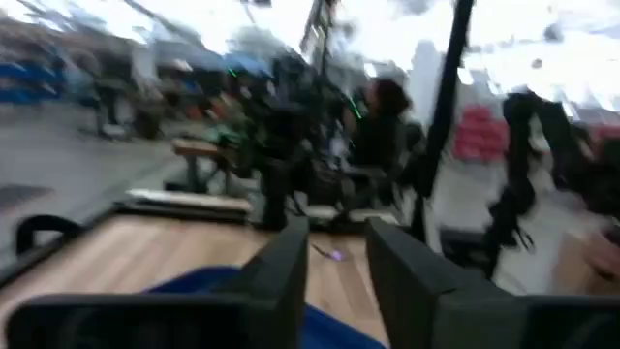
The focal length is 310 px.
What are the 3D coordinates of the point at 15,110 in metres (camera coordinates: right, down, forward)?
(-4.278, -0.966, 4.474)

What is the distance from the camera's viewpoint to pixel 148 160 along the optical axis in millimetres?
4131

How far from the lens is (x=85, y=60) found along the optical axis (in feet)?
14.952

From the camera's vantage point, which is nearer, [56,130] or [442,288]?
[442,288]

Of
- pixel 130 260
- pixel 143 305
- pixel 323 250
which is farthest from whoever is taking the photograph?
pixel 323 250

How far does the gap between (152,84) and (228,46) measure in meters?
1.315

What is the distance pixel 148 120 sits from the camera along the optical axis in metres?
4.916

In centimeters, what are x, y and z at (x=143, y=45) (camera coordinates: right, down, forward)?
(-254.7, -199.9, 470.9)

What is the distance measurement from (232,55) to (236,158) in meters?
4.948

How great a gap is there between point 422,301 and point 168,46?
5.586 m

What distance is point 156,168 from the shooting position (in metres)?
3.893

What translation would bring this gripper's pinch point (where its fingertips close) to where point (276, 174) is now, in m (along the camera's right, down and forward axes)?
(-0.058, -0.023, 0.312)

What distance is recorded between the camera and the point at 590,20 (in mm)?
3851

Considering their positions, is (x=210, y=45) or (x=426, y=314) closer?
(x=426, y=314)

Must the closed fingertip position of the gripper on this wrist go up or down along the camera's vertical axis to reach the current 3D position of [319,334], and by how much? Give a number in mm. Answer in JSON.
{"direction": "down", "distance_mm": 195}

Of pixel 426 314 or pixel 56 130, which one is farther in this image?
pixel 56 130

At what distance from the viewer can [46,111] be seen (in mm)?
4618

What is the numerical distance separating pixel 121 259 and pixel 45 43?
5596 mm

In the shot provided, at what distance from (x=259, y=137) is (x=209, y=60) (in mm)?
4991

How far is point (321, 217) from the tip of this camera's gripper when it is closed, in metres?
0.704

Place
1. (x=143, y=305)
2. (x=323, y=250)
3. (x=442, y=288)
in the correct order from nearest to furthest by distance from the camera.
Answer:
(x=143, y=305), (x=442, y=288), (x=323, y=250)

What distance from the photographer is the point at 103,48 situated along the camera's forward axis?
180.85 inches

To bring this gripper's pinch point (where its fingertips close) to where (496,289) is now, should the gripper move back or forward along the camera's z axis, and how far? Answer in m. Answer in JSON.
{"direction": "back", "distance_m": 0.048}

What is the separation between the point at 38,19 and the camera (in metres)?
4.336

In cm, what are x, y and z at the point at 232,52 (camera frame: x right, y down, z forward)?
(-124.5, -193.2, 486.1)

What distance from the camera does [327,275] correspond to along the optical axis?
1.908 feet

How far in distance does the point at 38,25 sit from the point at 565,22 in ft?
23.114
